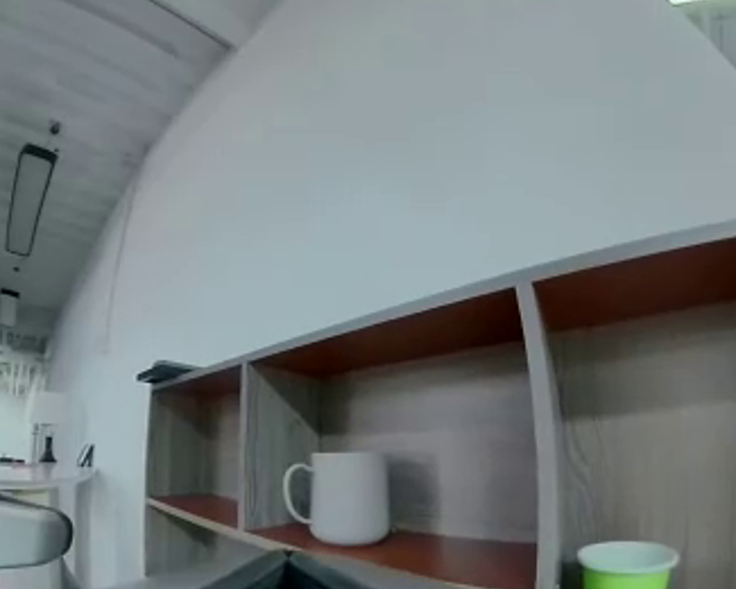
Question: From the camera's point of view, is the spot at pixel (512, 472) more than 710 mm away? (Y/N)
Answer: N

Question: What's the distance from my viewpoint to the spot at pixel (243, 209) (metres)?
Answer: Measured from the camera, the spot at pixel (243, 209) is 0.794 m away.

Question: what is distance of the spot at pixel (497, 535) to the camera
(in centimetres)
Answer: The distance between the lens and the spot at pixel (497, 535) is 28.4 cm.

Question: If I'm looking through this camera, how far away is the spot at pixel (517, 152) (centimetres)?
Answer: The depth of the spot at pixel (517, 152) is 43.2 cm.

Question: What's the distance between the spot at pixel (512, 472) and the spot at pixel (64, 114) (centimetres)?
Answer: The estimated distance from the spot at pixel (64, 114) to the spot at pixel (512, 472) is 249.5 cm.

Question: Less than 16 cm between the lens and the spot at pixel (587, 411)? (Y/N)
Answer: N

